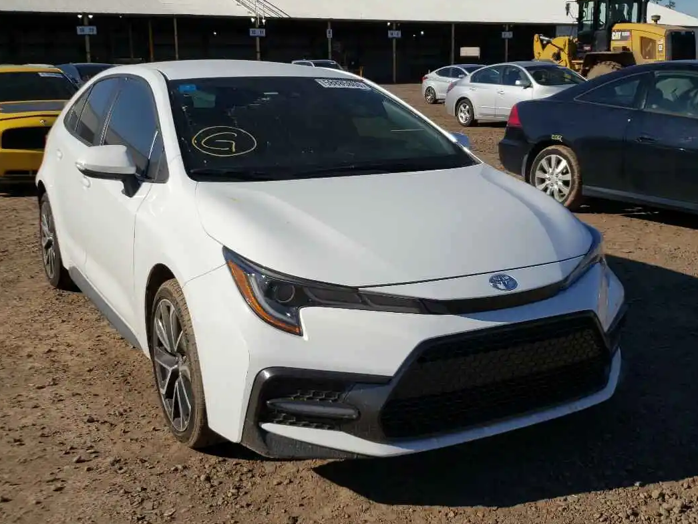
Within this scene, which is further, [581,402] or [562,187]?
[562,187]

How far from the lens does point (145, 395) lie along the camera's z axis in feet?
13.3

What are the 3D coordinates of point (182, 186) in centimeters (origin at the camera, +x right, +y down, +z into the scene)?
(-71, -33, 347)

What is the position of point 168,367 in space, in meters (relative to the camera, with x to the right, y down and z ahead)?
(-0.76, 0.44, 3.48)

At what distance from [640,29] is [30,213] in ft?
63.6

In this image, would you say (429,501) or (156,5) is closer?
(429,501)

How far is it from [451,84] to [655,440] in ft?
58.5

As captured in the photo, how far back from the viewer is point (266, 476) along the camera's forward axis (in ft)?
10.8

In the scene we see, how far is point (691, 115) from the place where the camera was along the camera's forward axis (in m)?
6.76

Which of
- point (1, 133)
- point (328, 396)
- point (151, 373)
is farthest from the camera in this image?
point (1, 133)

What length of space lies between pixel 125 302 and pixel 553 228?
203 cm

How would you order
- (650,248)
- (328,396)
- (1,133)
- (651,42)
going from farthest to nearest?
(651,42) > (1,133) > (650,248) > (328,396)

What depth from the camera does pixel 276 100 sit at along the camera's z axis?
13.8 ft

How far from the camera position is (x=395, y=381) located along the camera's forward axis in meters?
2.75

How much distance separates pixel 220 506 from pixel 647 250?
4.59m

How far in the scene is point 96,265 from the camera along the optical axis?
4406mm

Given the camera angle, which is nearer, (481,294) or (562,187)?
(481,294)

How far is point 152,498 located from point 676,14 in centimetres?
6077

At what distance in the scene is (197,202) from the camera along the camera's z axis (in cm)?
331

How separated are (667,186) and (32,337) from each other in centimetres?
519

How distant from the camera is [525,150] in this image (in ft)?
27.4

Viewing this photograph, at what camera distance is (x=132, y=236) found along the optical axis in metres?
3.74

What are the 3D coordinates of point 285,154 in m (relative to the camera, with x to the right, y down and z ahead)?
(-0.30, -0.52, 3.86)
